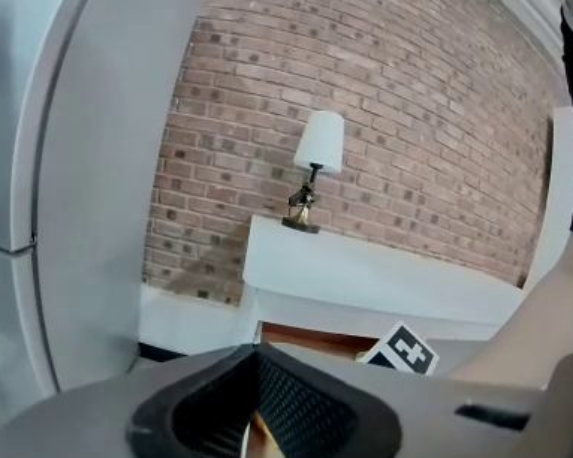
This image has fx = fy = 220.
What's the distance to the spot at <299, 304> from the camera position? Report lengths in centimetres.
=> 28.2 cm.
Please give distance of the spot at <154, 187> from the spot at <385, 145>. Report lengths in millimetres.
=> 928 mm.
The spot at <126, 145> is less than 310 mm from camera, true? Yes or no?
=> No.
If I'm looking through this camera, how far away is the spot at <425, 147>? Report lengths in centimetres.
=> 91.0 cm.
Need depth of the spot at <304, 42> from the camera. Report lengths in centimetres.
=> 75.3 cm.
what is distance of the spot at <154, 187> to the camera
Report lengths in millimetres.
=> 762 mm.
